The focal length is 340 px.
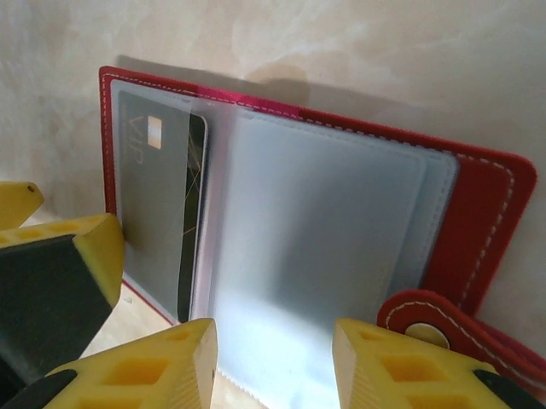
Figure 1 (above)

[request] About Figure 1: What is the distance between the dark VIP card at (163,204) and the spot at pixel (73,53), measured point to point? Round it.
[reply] 4 in.
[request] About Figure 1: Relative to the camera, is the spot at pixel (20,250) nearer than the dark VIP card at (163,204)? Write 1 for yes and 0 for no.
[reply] 1
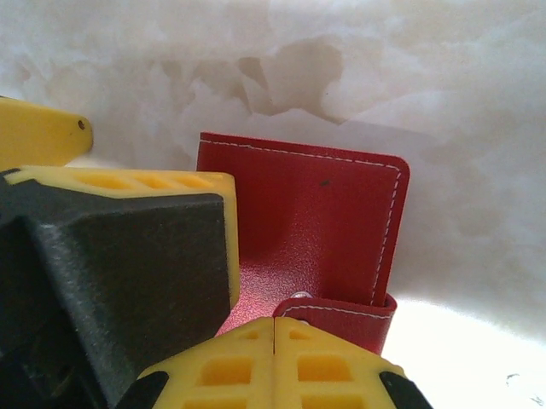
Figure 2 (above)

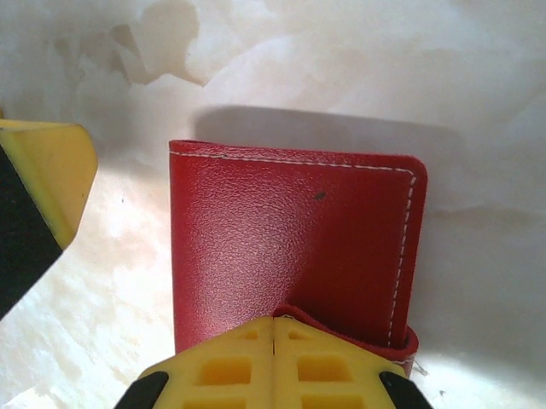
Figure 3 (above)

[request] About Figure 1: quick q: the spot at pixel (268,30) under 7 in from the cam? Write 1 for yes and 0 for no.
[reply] 1
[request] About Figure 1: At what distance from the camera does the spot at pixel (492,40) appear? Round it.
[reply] 3 in.
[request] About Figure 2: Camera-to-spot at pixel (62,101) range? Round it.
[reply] 7 in.
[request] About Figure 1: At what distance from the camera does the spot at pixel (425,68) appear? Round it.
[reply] 3 in.
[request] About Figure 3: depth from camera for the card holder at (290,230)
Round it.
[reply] 3 in.
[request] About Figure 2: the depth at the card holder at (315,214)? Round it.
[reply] 4 in.
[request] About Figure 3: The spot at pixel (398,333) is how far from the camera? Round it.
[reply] 3 in.
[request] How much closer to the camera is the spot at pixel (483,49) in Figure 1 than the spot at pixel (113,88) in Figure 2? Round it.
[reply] 3 in.
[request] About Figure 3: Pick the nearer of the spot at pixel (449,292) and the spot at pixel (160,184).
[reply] The spot at pixel (449,292).
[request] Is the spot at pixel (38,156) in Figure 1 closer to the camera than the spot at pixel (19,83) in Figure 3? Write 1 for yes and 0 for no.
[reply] 0
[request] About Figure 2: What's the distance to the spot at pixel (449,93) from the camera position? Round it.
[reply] 4 in.
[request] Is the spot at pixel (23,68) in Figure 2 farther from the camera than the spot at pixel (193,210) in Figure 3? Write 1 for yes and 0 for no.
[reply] 1
